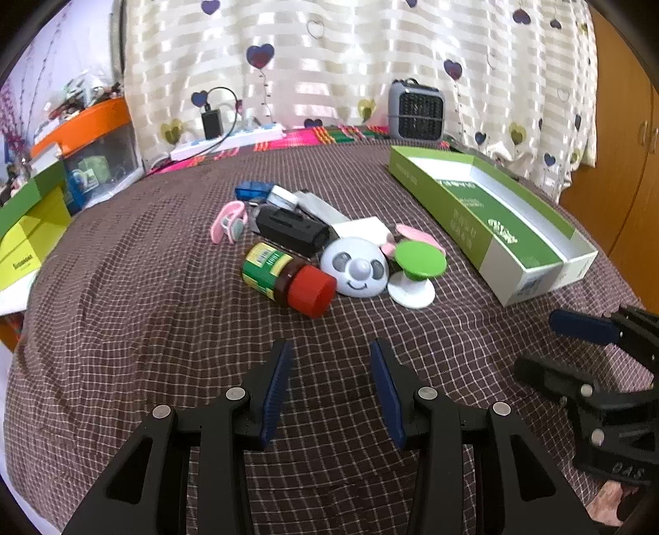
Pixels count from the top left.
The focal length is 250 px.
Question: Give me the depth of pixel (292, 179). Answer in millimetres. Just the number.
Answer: 296

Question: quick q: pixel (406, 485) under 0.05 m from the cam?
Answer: No

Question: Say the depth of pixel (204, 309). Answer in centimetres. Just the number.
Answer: 15.6

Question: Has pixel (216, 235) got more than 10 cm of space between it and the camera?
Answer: Yes

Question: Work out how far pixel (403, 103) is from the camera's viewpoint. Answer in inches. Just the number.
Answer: 14.7

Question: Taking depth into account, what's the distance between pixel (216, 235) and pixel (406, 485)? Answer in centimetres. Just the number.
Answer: 22.0

